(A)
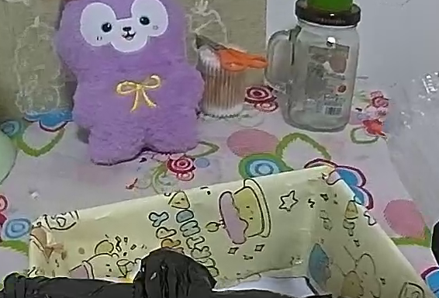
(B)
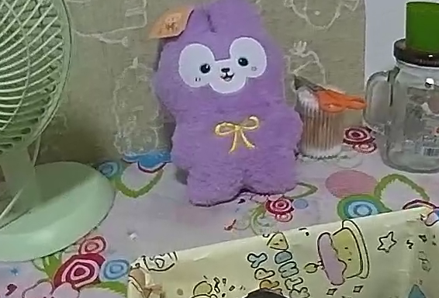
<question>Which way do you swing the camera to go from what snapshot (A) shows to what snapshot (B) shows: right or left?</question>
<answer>Left</answer>
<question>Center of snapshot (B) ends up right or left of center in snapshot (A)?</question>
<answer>Left</answer>
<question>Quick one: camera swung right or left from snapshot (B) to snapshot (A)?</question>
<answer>Right</answer>
